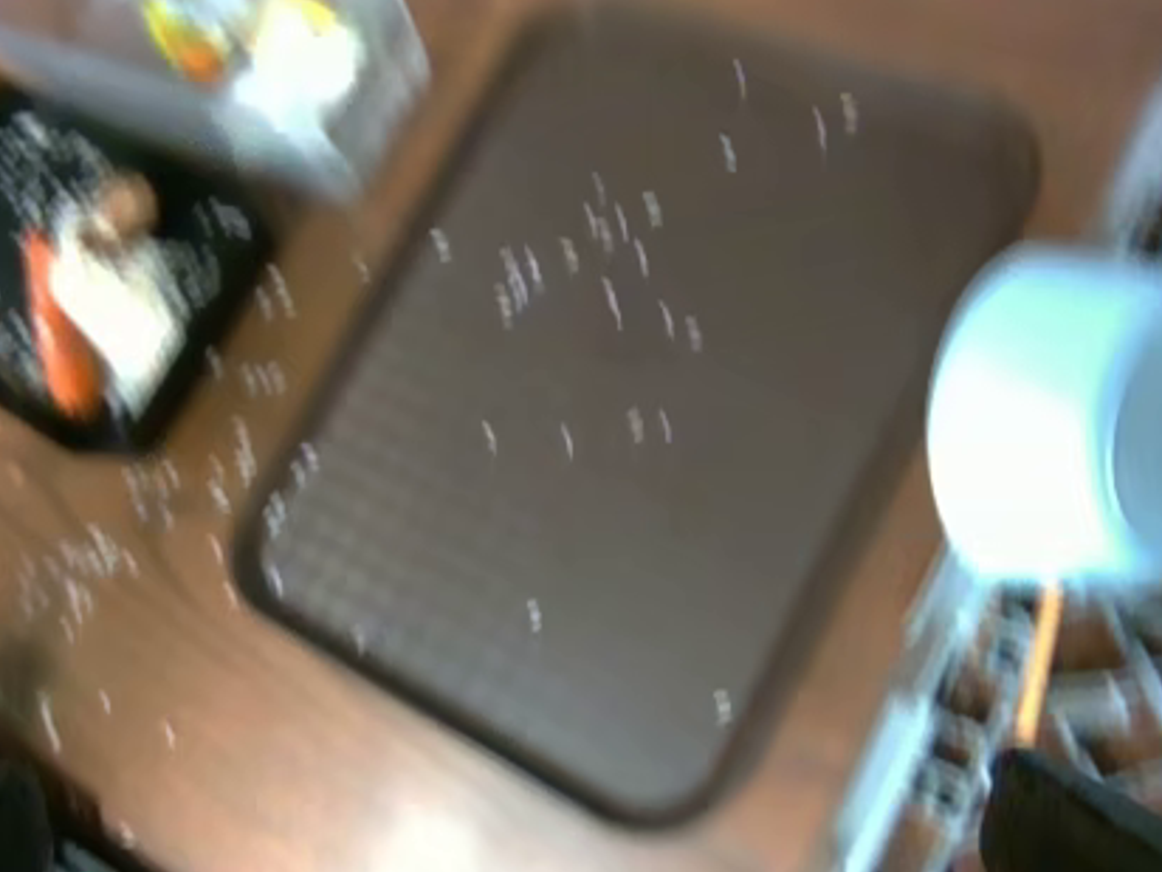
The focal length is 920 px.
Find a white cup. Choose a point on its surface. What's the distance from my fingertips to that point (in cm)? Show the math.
Where the fingertips would meet: pixel (516, 831), depth ≈ 9.5 cm
White cup: pixel (1095, 396), depth ≈ 26.8 cm
Forward = object depth - fingertip depth = 26.8 - 9.5 = 17.3 cm
Right of the fingertips ≈ 17.0 cm
Down from the fingertips ≈ -6.4 cm
Distance = √(forward² + right² + down²) = √(17.3² + 17.0² + (-6.4)²) = 25.1 cm
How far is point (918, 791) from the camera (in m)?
0.390
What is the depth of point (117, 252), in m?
0.578
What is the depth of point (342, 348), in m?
0.530
